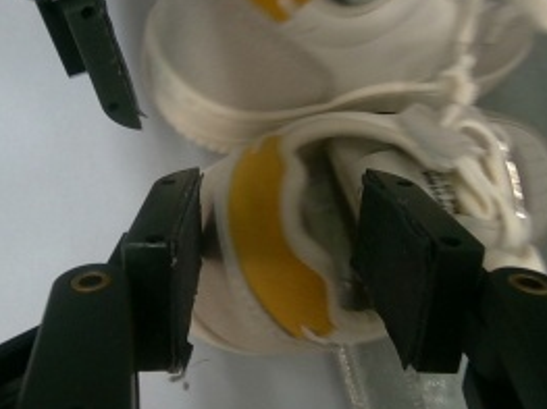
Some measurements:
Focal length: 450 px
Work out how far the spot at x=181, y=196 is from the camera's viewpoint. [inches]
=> 3.4 in
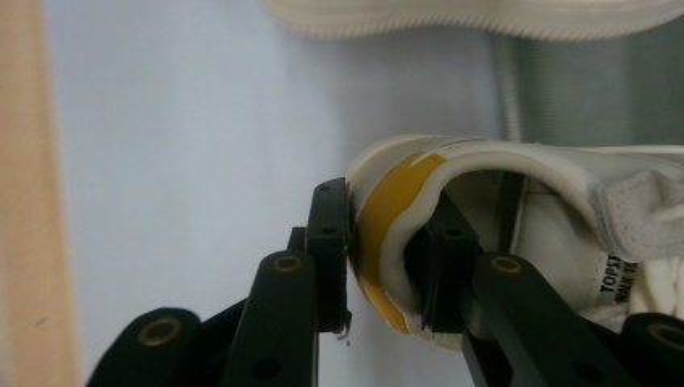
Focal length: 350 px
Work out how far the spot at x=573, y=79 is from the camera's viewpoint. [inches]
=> 7.5 in
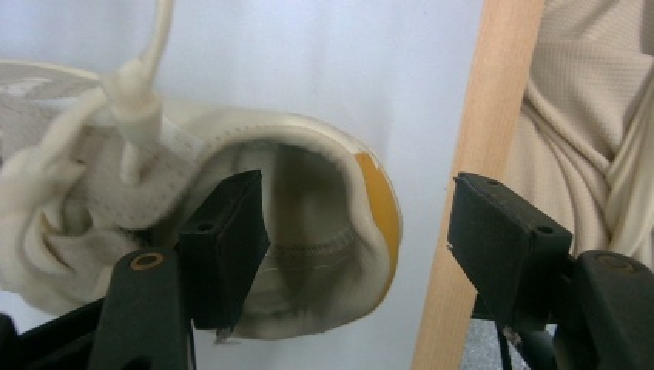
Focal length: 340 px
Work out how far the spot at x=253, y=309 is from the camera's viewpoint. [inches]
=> 4.3 in
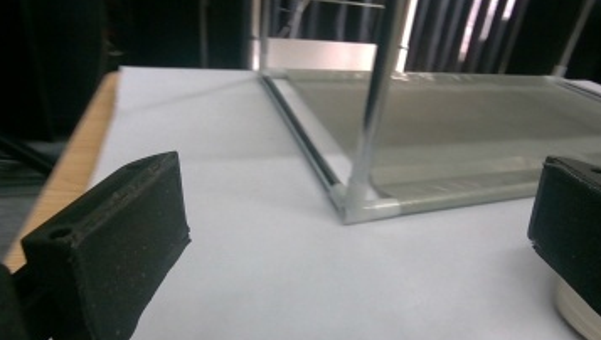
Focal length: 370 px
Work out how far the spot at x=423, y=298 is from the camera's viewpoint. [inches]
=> 6.6 in
